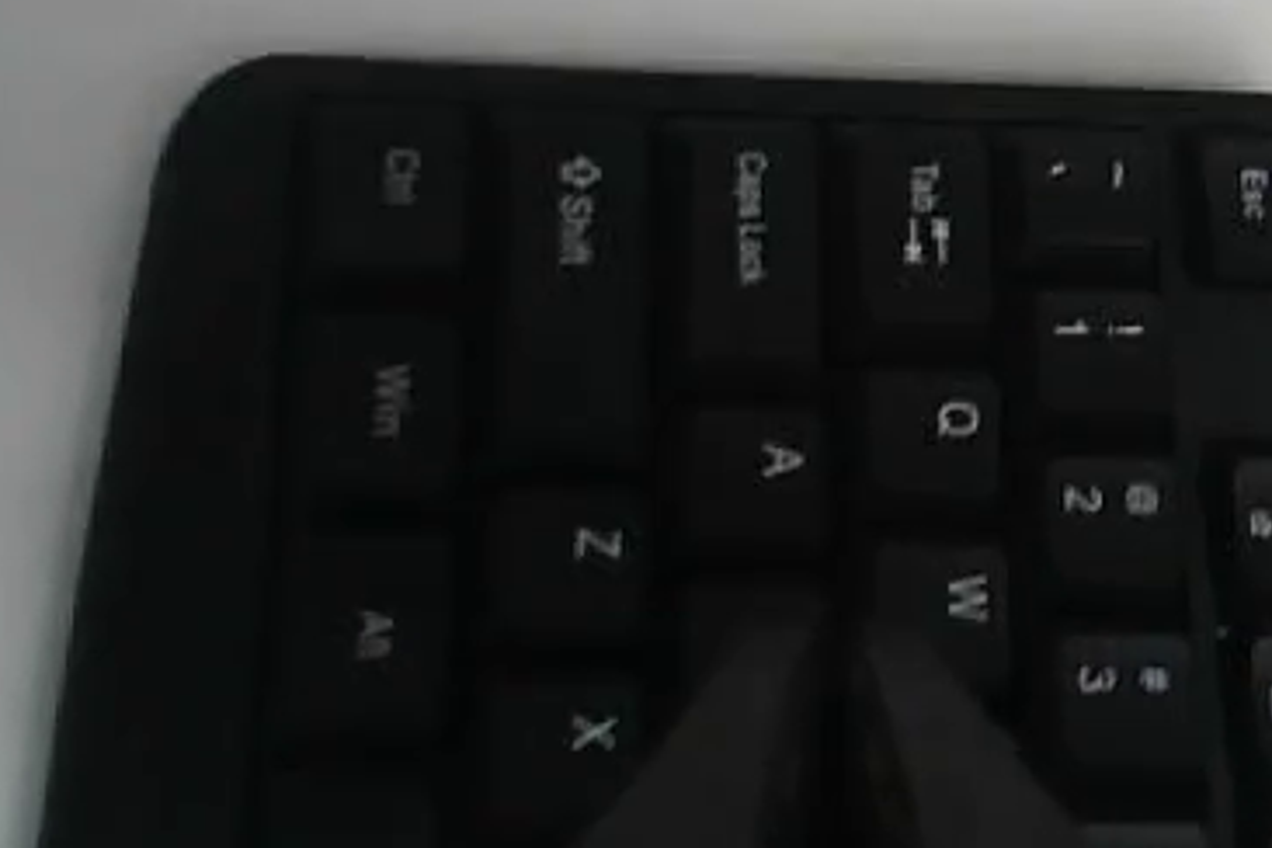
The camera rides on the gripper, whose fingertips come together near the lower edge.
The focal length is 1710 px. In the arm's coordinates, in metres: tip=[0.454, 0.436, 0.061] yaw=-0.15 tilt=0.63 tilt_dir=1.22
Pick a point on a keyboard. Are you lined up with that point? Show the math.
Keyboard: pixel (526, 373)
Spot straight below the gripper: (719, 817)
Gap right in the picture ≈ -0.023 m
Gap up in the picture ≈ 0.044 m
Picture right, in the arm's axes = (cos(yaw), sin(yaw)) = (cos(-0.15), sin(-0.15)) = (0.989, -0.149)
Picture up, in the arm's axes = (-sin(yaw), cos(yaw)) = (0.149, 0.989)
Move = gap right × picture right + gap up × picture up = -0.023 × (0.989, -0.149) + 0.044 × (0.149, 0.989) = (-0.016, 0.047) m
New position = tip + move = (0.454, 0.436) + (-0.016, 0.047) = (0.438, 0.483) m
Distance to move = √((-0.016)² + 0.047²) = 0.050 m
Lined up (within 0.02 m)? 0.050 ≥ 0.02, so no
